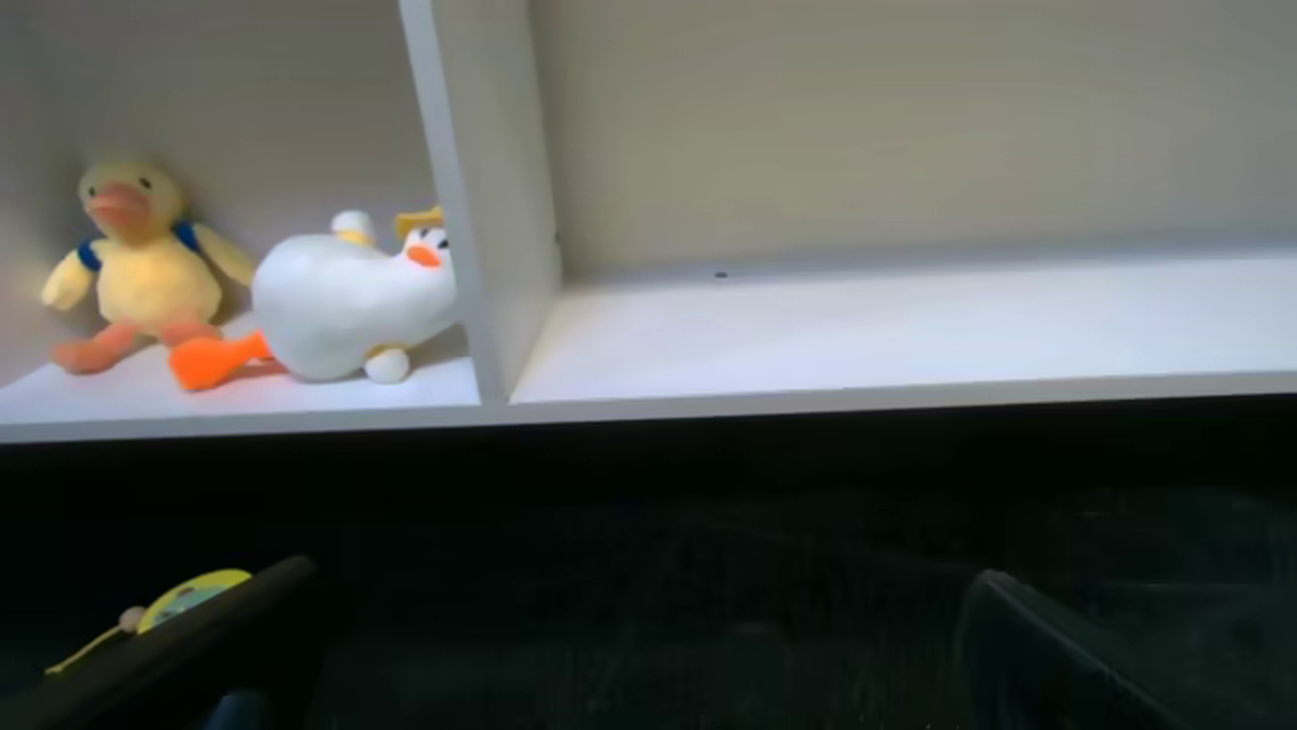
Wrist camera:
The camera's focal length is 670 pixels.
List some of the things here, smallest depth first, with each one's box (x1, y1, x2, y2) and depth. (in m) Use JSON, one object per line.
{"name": "white plush duck", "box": [170, 207, 456, 389], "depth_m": 0.326}
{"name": "yellow green toy", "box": [45, 570, 251, 675], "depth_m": 0.331}
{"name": "yellow plush duck", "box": [41, 162, 255, 373], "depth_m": 0.405}

